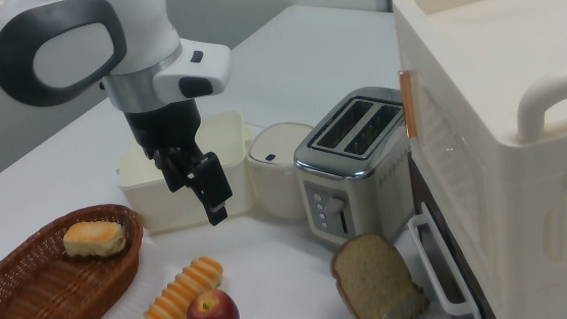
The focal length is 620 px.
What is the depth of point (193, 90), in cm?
60.4
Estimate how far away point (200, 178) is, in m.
0.64
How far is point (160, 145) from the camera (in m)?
0.65
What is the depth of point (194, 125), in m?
0.66
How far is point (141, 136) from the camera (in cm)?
64.4
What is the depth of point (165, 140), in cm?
64.2
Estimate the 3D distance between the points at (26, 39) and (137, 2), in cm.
10.4
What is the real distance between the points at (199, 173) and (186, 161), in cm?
2.9
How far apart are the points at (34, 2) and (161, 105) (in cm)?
16.7
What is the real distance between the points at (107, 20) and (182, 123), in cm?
14.9
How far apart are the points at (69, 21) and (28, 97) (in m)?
0.07
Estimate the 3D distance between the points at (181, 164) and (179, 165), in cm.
0.2
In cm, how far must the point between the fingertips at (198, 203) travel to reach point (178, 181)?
4.5
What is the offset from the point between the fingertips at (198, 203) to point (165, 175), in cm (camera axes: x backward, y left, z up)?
-1.0, 4.1, 3.2
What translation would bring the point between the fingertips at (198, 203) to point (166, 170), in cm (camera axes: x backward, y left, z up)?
-0.8, 3.9, 3.9
